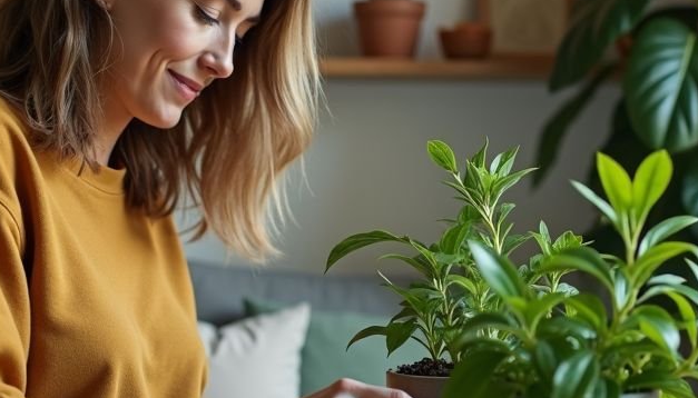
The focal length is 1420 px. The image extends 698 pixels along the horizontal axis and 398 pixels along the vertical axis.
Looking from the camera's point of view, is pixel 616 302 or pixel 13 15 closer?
pixel 616 302

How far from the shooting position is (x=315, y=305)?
139 inches

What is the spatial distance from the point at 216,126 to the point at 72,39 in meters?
0.32

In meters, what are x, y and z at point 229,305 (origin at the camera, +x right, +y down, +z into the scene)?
(-0.29, 0.26, 3.49)

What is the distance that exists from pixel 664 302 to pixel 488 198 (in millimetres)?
2158

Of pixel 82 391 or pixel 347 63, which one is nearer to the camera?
pixel 82 391

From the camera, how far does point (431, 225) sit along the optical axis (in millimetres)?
3883

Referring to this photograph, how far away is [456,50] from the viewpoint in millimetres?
3684

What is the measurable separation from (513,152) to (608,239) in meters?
1.98

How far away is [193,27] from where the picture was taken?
158 cm

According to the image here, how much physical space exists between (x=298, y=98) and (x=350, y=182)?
2.05 meters

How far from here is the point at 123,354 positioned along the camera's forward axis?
4.69 feet

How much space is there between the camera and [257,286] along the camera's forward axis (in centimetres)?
353

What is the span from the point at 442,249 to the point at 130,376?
0.41 metres

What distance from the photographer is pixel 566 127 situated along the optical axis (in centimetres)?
341

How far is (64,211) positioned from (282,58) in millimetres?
424

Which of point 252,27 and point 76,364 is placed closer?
point 76,364

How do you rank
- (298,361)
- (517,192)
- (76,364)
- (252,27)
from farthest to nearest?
(517,192) → (298,361) → (252,27) → (76,364)

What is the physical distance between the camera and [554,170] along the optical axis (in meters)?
3.88

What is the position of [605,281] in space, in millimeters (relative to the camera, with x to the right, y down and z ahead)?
(187, 60, 1027)

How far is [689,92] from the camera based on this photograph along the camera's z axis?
3.02 meters

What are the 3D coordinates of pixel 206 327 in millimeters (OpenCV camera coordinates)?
(-329, 297, 3293)

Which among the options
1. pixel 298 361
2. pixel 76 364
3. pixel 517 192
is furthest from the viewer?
pixel 517 192
